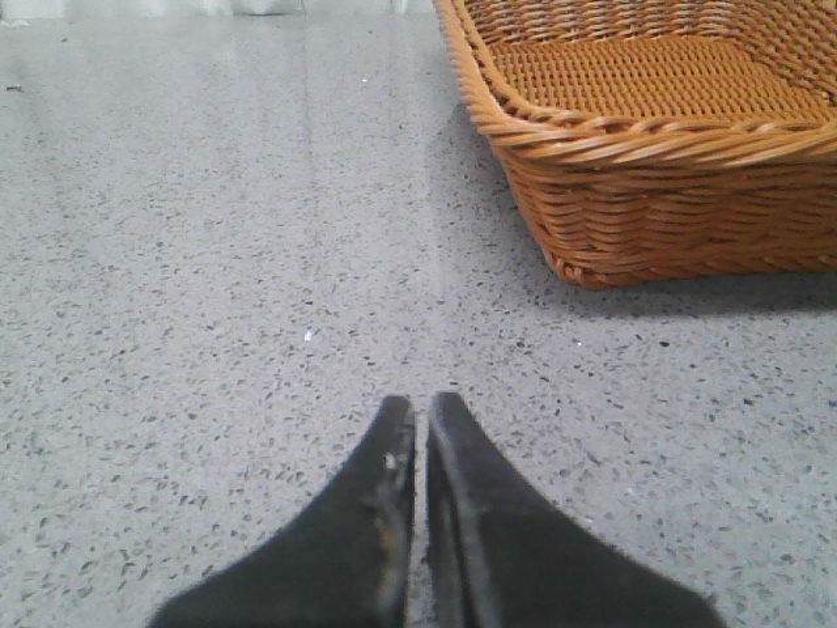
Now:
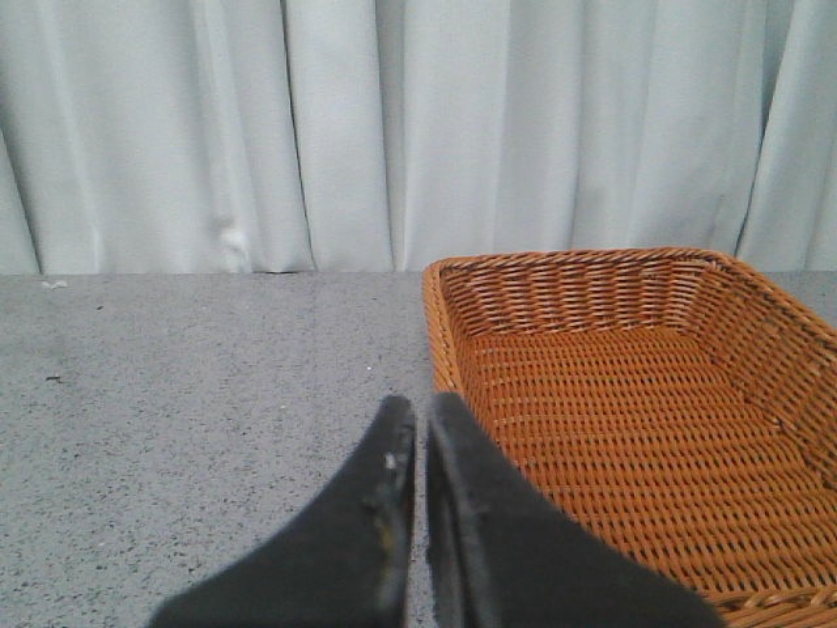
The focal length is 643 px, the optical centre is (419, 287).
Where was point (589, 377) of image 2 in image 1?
[614, 73]
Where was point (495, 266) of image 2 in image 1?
out of view
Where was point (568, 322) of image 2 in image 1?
[590, 31]
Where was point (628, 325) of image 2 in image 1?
[658, 34]
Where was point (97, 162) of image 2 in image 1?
out of view
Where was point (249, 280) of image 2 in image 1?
[230, 26]
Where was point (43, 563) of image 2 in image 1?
[8, 217]
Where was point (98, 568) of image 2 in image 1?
[70, 220]
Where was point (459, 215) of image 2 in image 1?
out of view
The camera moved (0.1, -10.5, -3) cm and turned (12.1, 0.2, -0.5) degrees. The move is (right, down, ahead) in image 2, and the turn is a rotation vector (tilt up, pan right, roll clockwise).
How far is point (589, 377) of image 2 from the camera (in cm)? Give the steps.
Match in image 1: (614, 73)
Lens distortion: small
Without the rotation = (614, 73) rotated by (-12.1, -0.2, 0.5) degrees = (604, 218)
Parallax in y = 218 − 377 = -159 px
Pixels from centre = 218 − 287 = -69 px
Depth = (focal length × move down − pixels from centre × move ahead) / parallax = (643 × (-10.5) − (-69) × (-3)) / (-159) = (-6751.5 − 207) / (-159) = -6958.5 / (-159) = 43.8 cm
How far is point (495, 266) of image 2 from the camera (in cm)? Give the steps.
Match in image 1: out of view, so can't triangulate
Depth by eye ≈ 49.9 cm
